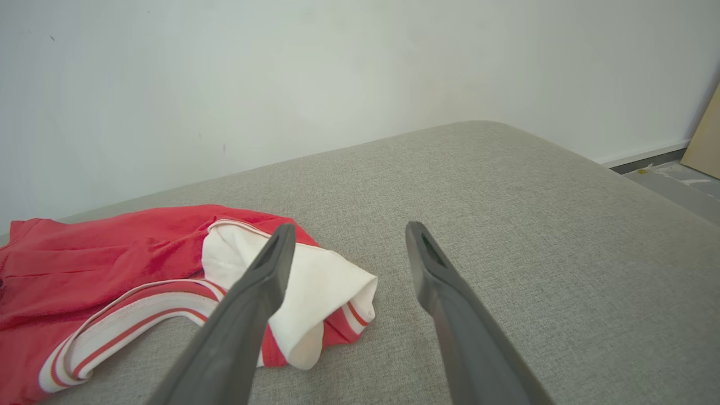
(1) Do you think the spot at pixel (331, 72) or the garment located at (85, 253) is closer to the camera? Answer in JSON.
Solution: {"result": "garment located at (85, 253)"}
(2) Find the distance between the spot at pixel (243, 134) and the camera. Measure in centimeters. Answer in JSON.
Solution: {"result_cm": 55.5}
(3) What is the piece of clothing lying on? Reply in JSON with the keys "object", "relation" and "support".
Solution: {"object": "piece of clothing", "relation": "on", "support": "flat surface covered in fabric"}
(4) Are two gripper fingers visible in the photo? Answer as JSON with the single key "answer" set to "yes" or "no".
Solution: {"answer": "yes"}
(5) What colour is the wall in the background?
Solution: The wall is white.
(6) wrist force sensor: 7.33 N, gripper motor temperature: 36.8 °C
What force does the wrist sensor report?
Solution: 7.33 N
